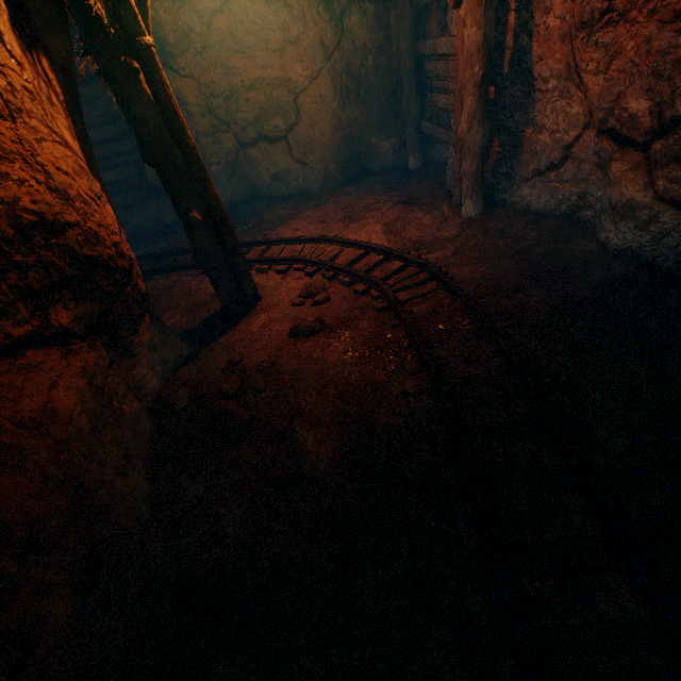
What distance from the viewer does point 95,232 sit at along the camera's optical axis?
2820mm

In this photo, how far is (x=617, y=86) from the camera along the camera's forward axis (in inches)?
131

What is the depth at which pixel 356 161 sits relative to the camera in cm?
850

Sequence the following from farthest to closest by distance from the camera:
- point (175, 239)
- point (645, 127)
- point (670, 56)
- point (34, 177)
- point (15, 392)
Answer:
point (175, 239), point (645, 127), point (670, 56), point (34, 177), point (15, 392)

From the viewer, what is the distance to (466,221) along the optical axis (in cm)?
573

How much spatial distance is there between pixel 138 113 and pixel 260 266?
2728 millimetres

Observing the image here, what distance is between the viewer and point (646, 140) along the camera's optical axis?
3271 mm

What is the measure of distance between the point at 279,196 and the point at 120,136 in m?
3.68

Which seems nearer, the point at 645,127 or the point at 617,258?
the point at 645,127

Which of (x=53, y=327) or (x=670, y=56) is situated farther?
(x=670, y=56)

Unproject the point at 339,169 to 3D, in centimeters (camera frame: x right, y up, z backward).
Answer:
(-1, 412, -822)

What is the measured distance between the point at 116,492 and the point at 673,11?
218 inches

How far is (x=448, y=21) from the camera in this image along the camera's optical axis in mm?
6113

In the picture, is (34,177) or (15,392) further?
(34,177)

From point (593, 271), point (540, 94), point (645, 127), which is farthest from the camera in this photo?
point (540, 94)

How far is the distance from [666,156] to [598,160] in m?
1.19

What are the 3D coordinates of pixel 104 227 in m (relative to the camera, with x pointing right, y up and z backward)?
(-2.05, 0.98, -2.96)

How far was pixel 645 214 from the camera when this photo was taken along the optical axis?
12.0 feet

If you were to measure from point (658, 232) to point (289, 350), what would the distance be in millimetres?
4169

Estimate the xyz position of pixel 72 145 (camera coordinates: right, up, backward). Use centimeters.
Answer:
(-221, 161, -281)

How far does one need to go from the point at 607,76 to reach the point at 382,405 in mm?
3936

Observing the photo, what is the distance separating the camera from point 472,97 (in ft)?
15.7

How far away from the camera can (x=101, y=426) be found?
275cm
